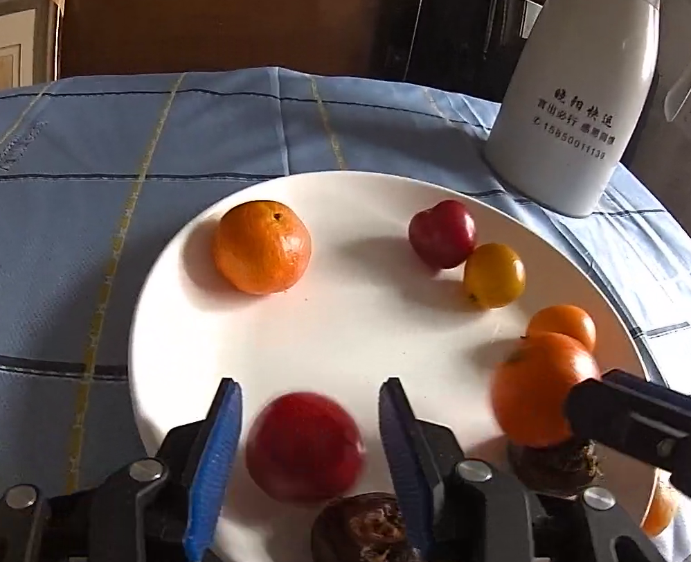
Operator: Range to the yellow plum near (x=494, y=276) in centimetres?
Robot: 22.2
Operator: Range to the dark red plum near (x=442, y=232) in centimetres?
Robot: 23.6
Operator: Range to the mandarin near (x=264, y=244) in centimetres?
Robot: 18.3
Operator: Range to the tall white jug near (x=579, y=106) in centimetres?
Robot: 31.6
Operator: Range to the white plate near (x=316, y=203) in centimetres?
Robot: 24.8
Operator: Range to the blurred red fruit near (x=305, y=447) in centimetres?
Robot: 12.4
